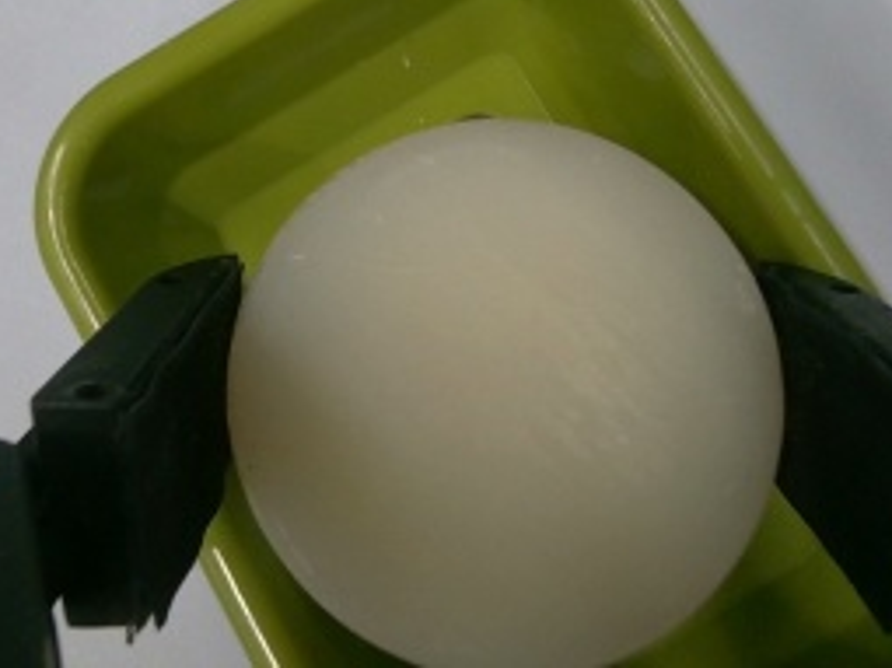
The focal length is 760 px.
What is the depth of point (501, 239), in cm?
7.6
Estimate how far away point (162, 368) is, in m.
0.070
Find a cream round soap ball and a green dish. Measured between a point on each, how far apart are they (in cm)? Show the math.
Cream round soap ball: pixel (505, 361), depth: about 7.5 cm
Green dish: pixel (487, 5), depth: about 12.3 cm
Difference across the image: about 5.0 cm
Depth difference = 12.3 - 7.5 = 4.8 cm
Total distance = sqrt(difference across the image^2 + depth difference^2) = sqrt(5.0^2 + 4.8^2) = 6.9 cm
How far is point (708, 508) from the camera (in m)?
0.076
